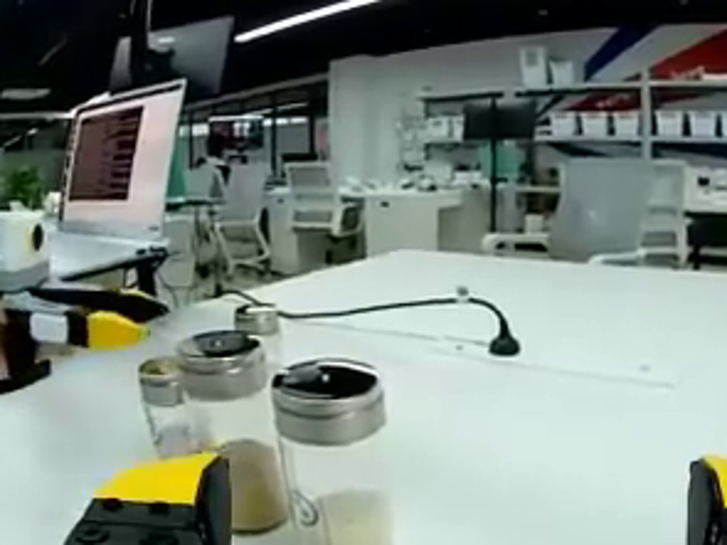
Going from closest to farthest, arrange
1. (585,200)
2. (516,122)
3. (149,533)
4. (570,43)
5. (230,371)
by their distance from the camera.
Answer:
(149,533) → (230,371) → (585,200) → (516,122) → (570,43)

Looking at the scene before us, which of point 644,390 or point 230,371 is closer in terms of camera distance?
point 230,371

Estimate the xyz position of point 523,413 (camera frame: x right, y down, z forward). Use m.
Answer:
(0.142, 0.131, 0.449)

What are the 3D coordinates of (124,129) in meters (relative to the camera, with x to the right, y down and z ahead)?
(-0.423, -0.233, 0.814)

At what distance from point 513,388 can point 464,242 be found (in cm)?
388.9

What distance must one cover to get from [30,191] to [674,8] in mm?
5774

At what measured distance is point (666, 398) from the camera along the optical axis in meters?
0.43

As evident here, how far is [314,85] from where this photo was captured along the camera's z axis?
5661 mm

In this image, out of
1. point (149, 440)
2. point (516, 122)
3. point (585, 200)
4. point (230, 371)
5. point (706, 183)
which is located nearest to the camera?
point (230, 371)

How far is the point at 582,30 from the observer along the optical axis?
184.46 inches

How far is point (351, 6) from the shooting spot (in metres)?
4.26

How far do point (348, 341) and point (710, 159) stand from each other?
476.2cm

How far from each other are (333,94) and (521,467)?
572.2 cm

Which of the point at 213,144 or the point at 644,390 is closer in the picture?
the point at 644,390

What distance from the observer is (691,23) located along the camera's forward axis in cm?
395.4

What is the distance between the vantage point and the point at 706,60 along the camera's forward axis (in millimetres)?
3925

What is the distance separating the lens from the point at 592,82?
4.68 metres

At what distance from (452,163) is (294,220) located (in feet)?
7.20

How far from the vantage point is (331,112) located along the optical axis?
5654 millimetres

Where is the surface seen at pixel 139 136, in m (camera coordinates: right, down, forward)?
(-0.379, -0.212, 0.788)

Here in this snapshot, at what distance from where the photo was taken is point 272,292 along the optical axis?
97.8 cm

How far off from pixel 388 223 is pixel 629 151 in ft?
8.61

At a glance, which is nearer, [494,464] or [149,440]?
[494,464]
